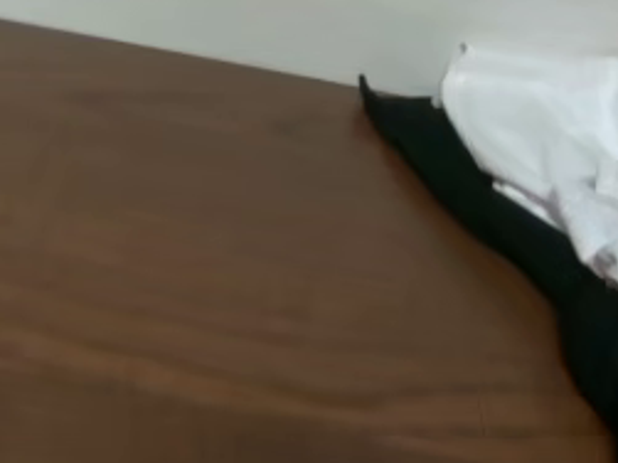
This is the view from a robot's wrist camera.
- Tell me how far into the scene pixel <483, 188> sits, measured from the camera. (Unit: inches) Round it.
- Approximately 20 inches.
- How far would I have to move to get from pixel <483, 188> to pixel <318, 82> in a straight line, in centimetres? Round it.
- About 18 centimetres, straight-line.
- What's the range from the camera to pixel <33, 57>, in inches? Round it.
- 22 inches or so.
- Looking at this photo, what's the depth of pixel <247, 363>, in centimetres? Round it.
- Roughly 35 centimetres.
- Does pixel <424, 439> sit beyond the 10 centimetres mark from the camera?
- Yes
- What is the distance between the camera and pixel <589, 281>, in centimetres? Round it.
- Roughly 42 centimetres from the viewpoint.
